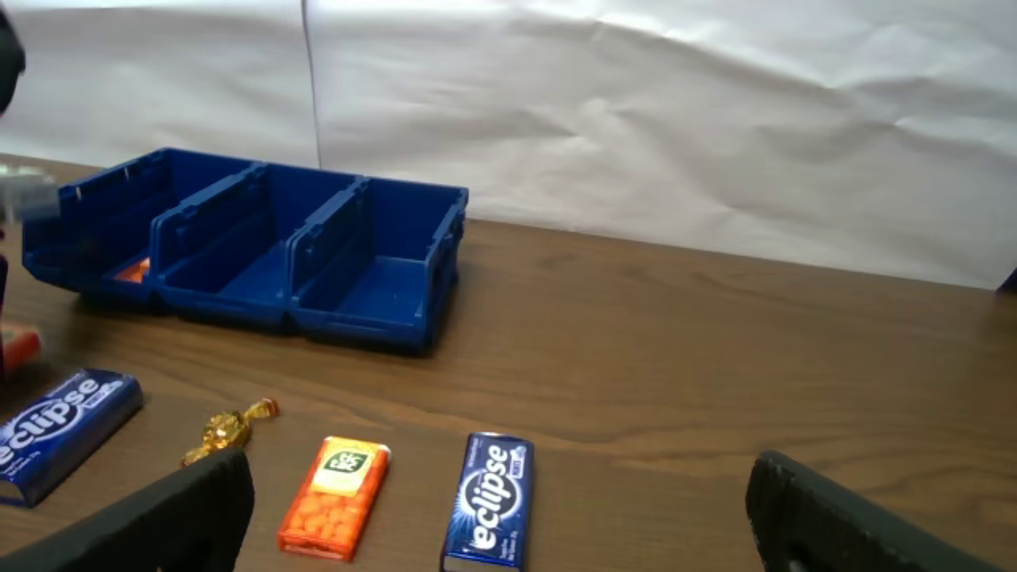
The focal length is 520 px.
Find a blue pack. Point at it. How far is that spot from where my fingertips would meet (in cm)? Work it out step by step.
Where the fingertips would meet: pixel (507, 450), depth ≈ 9.9 cm
Blue pack: pixel (485, 539), depth ≈ 24.1 cm
Forward = object depth - fingertip depth = 24.1 - 9.9 = 14.2 cm
Right of the fingertips ≈ -1.0 cm
Down from the fingertips ≈ 8.5 cm
Total distance = √(forward² + right² + down²) = √(14.2² + (-1.0)² + 8.5²) = 16.6 cm
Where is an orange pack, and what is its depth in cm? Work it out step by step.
Pixel: (329, 509)
Edge pixels: (302, 485), (368, 512)
Size in the image = √((368 - 302)² + (512 - 485)²) = 71 px
Actual size ≈ 3.7 cm
Depth = focal length · actual size / size in the image = 520 · 3.7 / 71 = 27.1 cm
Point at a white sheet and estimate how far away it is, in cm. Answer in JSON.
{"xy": [785, 129], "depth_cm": 53.4}
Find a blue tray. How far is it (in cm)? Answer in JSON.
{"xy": [294, 253], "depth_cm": 36.0}
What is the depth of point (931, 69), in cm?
49.1
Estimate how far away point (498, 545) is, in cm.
24.0
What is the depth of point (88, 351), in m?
0.36
